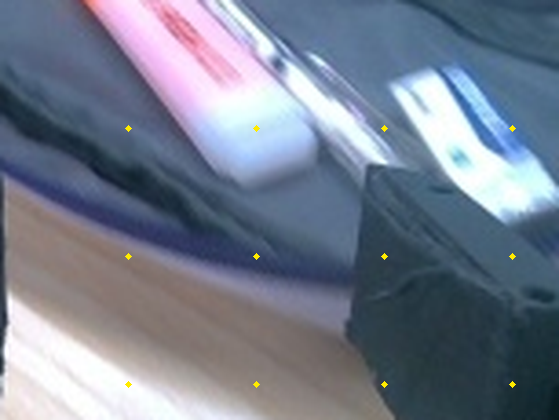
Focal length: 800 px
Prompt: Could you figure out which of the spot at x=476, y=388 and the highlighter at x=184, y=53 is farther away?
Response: the highlighter at x=184, y=53

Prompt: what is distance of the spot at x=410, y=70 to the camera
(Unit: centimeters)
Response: around 20.8 centimeters

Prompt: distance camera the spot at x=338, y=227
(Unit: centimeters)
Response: around 17.7 centimeters

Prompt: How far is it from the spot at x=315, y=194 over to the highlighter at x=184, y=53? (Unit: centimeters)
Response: around 5.0 centimeters

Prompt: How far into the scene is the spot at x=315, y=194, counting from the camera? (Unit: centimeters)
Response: around 18.3 centimeters

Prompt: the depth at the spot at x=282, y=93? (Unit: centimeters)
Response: around 19.0 centimeters

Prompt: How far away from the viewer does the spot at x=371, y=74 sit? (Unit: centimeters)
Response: around 20.8 centimeters

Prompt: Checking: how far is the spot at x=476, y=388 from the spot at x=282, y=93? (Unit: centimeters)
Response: around 12.1 centimeters

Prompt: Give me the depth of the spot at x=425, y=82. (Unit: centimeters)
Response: around 19.4 centimeters

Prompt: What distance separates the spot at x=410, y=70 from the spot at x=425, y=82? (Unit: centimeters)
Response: around 1.5 centimeters

